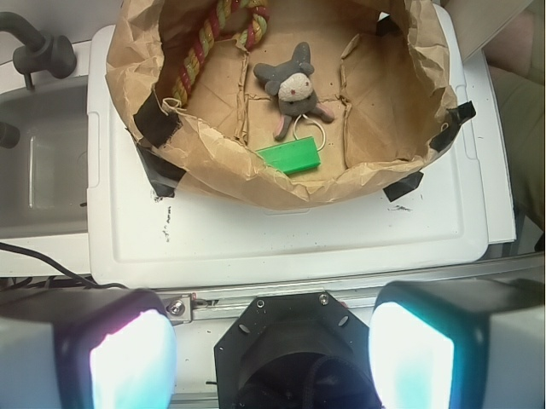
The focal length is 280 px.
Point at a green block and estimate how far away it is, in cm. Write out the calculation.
Location: (293, 157)
Endpoints: (284, 143), (292, 172)
Apparent span = √((292 - 284)² + (172 - 143)²) = 30 px
Real span ≈ 3.0 cm
Depth = focal length · real span / apparent span = 280 · 3.0 / 30 = 28.0 cm
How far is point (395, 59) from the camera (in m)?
0.279
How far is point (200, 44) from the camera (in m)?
0.270
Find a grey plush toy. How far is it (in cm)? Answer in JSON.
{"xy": [287, 81], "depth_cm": 25.9}
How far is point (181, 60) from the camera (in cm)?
28.0
